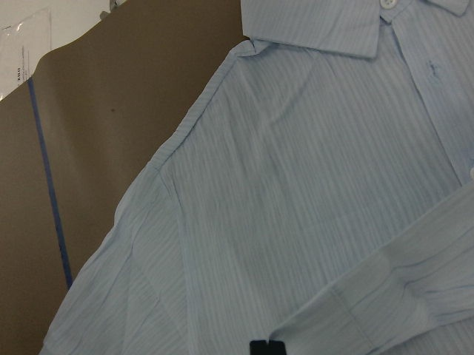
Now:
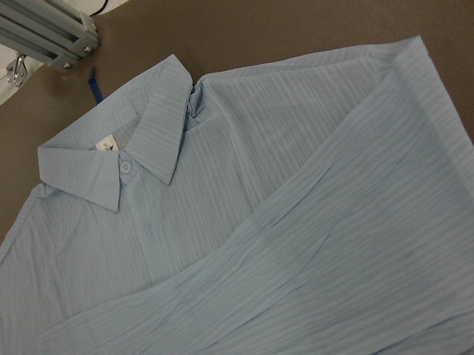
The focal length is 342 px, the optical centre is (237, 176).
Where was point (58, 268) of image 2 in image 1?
[274, 139]
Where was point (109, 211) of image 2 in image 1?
[358, 59]
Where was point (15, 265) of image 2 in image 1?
[202, 143]
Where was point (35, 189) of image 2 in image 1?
[237, 48]
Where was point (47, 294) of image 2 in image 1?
[257, 171]
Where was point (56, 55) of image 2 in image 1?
out of view
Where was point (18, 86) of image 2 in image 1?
out of view
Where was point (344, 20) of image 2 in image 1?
out of view
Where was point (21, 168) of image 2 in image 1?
[208, 30]
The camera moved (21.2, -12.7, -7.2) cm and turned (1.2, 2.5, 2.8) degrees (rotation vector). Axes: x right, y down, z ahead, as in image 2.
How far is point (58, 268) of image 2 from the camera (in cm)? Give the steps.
Same point in image 1: (274, 139)
Lens distortion: small
Corrected for the turn = (274, 139) rotated by (-1.2, -2.5, -2.8) degrees = (257, 145)
Disparity in x = 257 - 58 = 199 px
Pixels from centre = 257 - 237 = 20 px
Depth = (focal length * move right - pixels from centre * move ahead) / disparity = (342 * 21.2 - 20 * (-7.2)) / 199 = (7250.4 - (-144)) / 199 = 7394.4 / 199 = 37.2 cm
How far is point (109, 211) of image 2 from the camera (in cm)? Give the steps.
Same point in image 1: (358, 59)
Lens distortion: small
Corrected for the turn = (358, 59) rotated by (-1.2, -2.5, -2.8) degrees = (335, 63)
Disparity in x = 335 - 109 = 226 px
Pixels from centre = 335 - 237 = 98 px
Depth = (focal length * move right - pixels from centre * move ahead) / disparity = (342 * 21.2 - 98 * (-7.2)) / 226 = (7250.4 - (-705.6)) / 226 = 7956 / 226 = 35.2 cm
